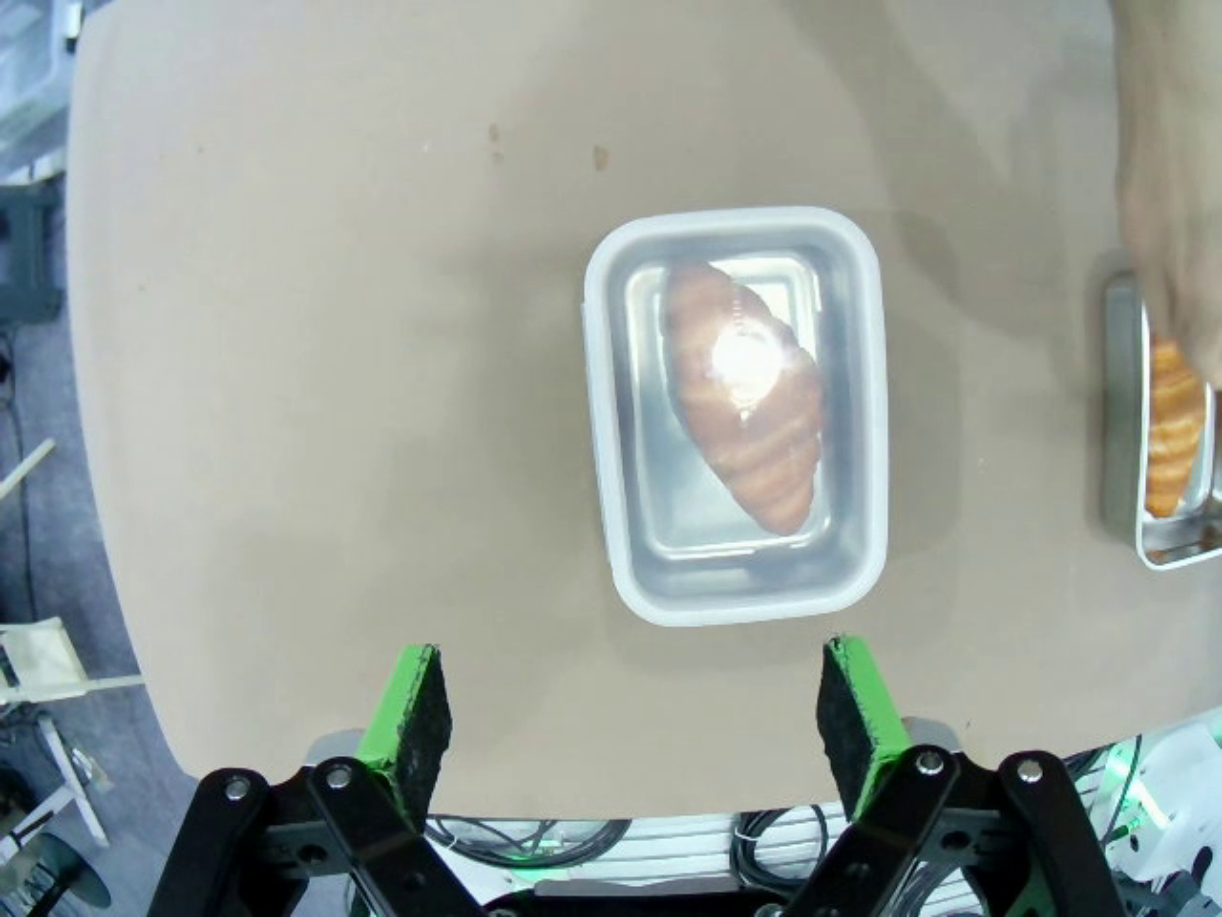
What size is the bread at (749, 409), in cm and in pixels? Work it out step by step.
Actual size ≈ 12.5 cm
Edges: (733, 283), (764, 527)
Size in the image = √((764 - 733)² + (527 - 283)²) = 246 px
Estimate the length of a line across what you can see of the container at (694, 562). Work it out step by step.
Actual size ≈ 13.8 cm
Edges: (593, 426), (884, 404)
Size in the image = √((884 - 593)² + (426 - 404)²) = 292 px
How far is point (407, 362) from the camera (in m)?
0.37
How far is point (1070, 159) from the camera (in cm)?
31.9
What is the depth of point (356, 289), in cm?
36.0
